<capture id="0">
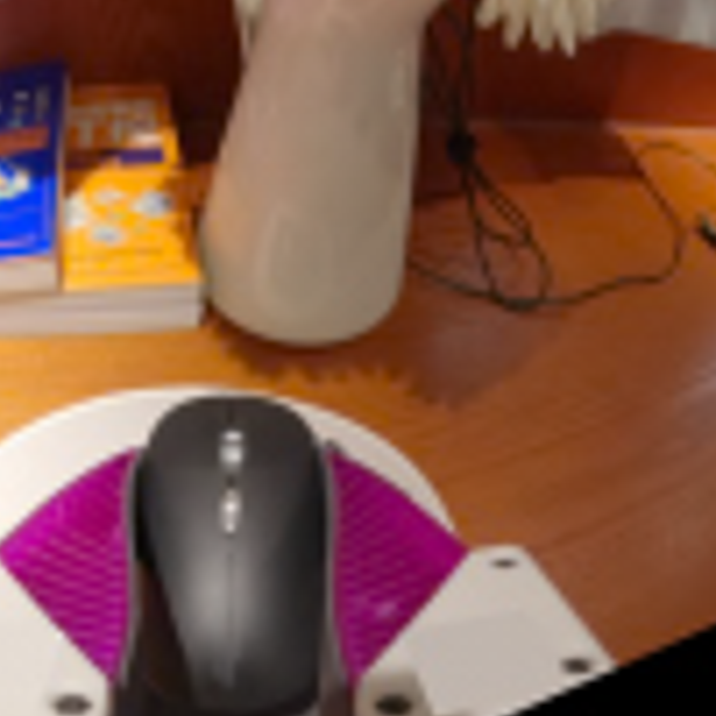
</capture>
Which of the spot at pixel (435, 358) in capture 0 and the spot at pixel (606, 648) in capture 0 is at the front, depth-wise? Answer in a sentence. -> Between the spot at pixel (435, 358) in capture 0 and the spot at pixel (606, 648) in capture 0, the one that comes first in depth is the spot at pixel (606, 648) in capture 0.
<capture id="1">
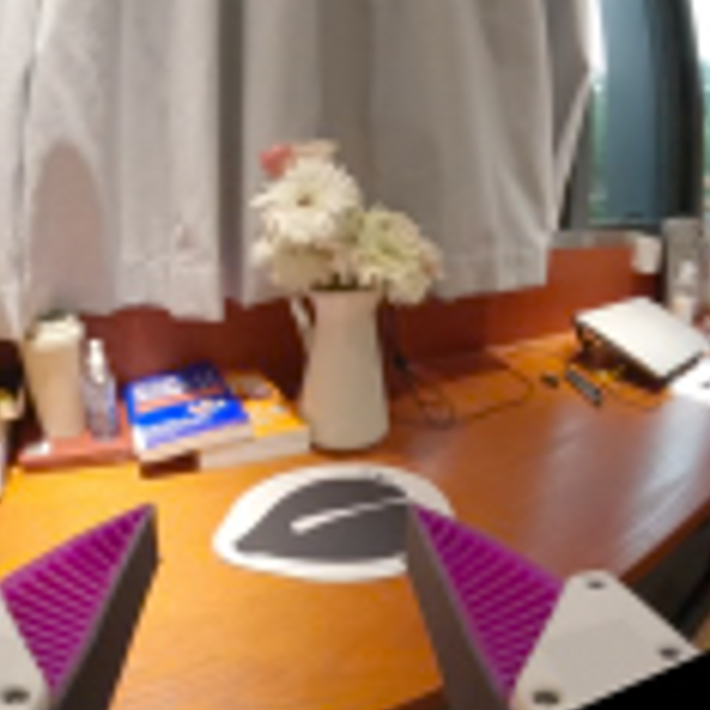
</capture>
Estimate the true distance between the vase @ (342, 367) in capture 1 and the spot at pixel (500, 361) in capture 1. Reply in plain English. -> Straight-line distance, the vase @ (342, 367) in capture 1 to the spot at pixel (500, 361) in capture 1: 45.5 centimetres.
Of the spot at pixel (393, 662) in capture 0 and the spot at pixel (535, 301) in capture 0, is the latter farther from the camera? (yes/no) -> yes
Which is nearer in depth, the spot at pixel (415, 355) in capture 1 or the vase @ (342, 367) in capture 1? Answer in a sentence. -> Comparing the spot at pixel (415, 355) in capture 1 with the vase @ (342, 367) in capture 1, the nearer to the camera is the vase @ (342, 367) in capture 1.
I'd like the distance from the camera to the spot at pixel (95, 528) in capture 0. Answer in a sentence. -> The distance from the camera to the spot at pixel (95, 528) in capture 0 is 11.3 centimetres.
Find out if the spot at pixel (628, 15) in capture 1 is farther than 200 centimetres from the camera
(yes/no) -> no
